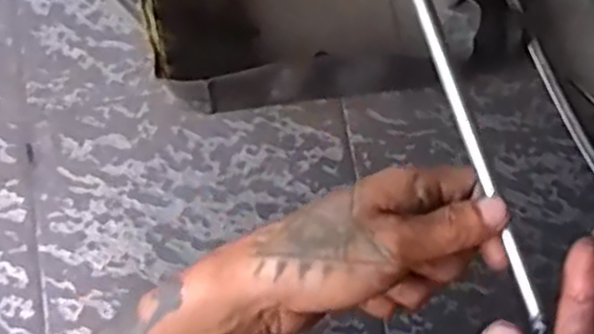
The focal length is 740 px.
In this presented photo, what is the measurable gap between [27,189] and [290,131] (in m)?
0.24

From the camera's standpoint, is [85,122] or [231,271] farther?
[85,122]

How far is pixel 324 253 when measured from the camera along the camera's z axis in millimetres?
319

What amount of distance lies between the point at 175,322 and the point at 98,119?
17.22 inches

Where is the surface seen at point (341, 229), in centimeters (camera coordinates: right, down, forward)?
(2.0, 2.7, 32.2)

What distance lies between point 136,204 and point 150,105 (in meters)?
0.09

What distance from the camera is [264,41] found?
718mm

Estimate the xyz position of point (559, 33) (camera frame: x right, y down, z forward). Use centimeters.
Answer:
(25.7, -13.1, 68.9)

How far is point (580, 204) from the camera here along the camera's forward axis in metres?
0.67

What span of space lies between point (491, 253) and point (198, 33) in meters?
0.43

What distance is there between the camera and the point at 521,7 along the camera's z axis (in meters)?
0.69

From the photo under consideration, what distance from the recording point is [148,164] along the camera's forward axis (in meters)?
0.72

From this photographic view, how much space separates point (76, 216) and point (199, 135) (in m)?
0.13

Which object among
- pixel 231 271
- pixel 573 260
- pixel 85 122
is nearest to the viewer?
pixel 573 260

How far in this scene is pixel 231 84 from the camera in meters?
0.62

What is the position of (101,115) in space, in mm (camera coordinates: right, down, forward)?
(-181, -51, 734)

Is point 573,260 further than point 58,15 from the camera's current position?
No

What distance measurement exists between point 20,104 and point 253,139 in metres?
0.22

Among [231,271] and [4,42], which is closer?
[231,271]

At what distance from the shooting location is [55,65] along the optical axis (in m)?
0.74

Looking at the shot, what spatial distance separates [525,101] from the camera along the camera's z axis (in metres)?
0.69

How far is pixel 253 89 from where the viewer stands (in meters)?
0.63

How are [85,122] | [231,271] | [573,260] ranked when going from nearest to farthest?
[573,260] < [231,271] < [85,122]
